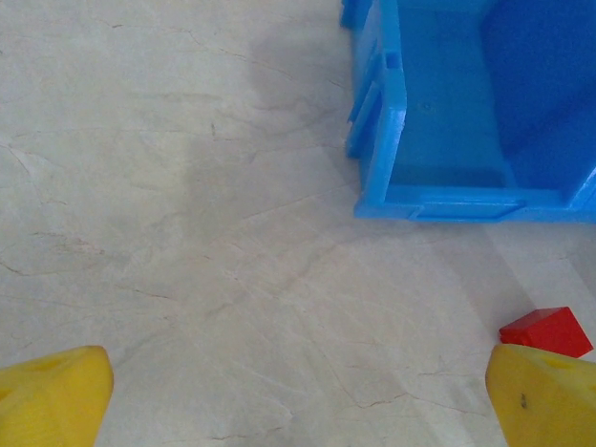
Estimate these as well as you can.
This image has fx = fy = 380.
Which is the more distant of the surface at (333, 254) and the surface at (385, 159)? Answer in JSON.

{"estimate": "surface at (333, 254)"}

Compute the depth of the surface at (244, 67) in camera coordinates. (in m) Round it. Answer in JSON.

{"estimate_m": 0.33}

Tell me the distance from the viewpoint to the surface at (305, 135). (in m) Round it. Answer in JSON.

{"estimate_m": 0.32}

Depth estimate for the surface at (372, 405), please. (in m) Round it. Answer in JSON.

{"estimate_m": 0.26}

From where this photo was taken, how far away is the surface at (355, 354), in m? Round it. Answer in JSON.

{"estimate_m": 0.27}

